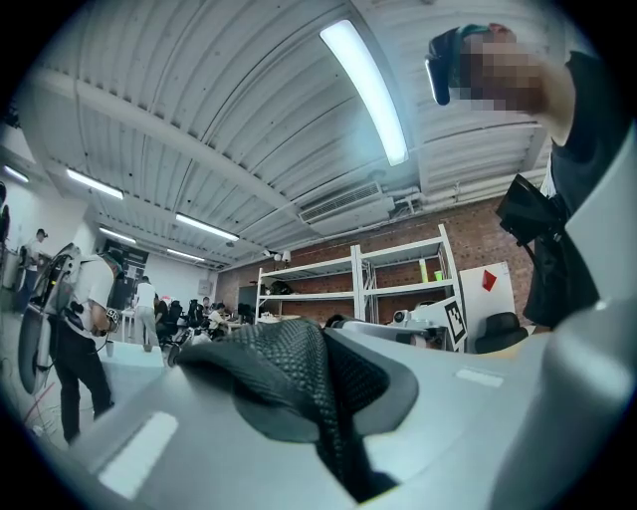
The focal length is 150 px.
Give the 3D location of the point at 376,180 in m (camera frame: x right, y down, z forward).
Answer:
(0.803, -0.987, 1.821)

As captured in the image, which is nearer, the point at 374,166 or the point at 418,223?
the point at 374,166

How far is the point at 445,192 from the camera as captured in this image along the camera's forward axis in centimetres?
150.8

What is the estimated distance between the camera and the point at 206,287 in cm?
494.2

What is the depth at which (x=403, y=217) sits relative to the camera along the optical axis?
206.5cm

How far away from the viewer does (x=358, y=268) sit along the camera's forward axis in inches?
68.33

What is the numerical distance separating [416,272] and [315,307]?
5.904 ft

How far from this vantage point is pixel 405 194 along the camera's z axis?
1.815 meters

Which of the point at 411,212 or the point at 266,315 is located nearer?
the point at 411,212

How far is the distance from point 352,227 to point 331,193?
2.258 ft

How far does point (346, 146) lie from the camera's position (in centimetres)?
147.1

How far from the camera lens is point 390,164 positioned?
1225 mm

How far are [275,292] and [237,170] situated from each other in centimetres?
203.9

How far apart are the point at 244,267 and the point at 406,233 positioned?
4536mm

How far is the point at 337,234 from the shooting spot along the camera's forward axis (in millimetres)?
2690

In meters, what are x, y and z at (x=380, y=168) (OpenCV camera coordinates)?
(0.824, -1.104, 1.702)

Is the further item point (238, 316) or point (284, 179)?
point (238, 316)
